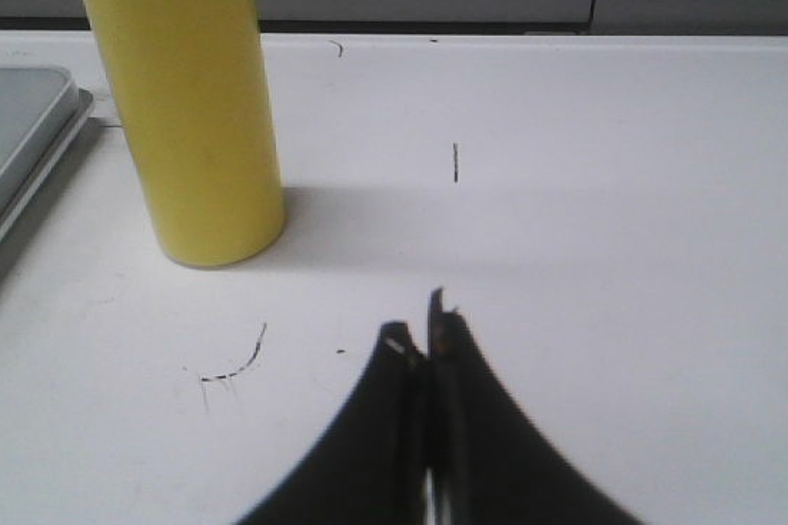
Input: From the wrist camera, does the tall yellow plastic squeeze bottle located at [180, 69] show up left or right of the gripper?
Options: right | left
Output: left
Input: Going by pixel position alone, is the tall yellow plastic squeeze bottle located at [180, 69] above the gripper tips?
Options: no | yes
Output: yes
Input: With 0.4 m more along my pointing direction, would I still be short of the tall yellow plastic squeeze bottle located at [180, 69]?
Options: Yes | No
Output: No
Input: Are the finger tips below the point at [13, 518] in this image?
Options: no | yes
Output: no
